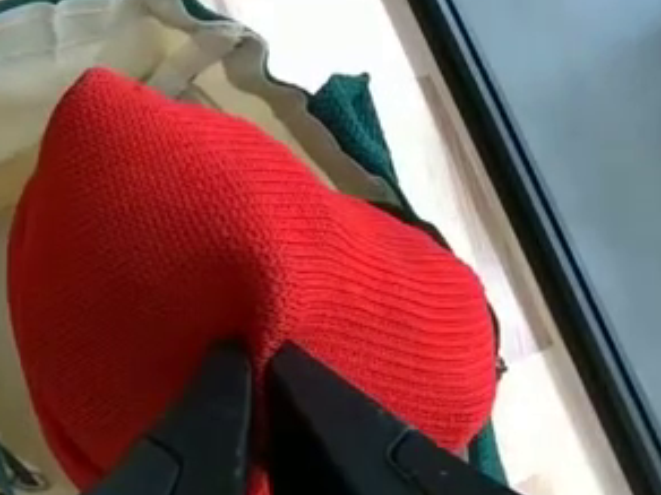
pixel <422, 487> camera distance: 6.6 centimeters
closest to lens, pixel <329, 21> or pixel <406, 263>: pixel <406, 263>
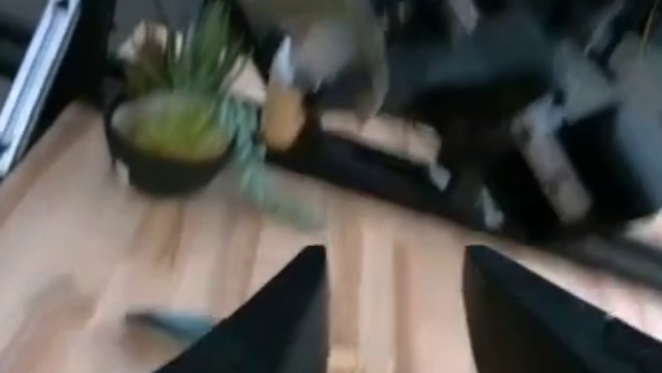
pixel <108, 0> camera distance: 46.2 centimeters
closest to lens, pixel <70, 341> or pixel <15, 26>: pixel <70, 341>
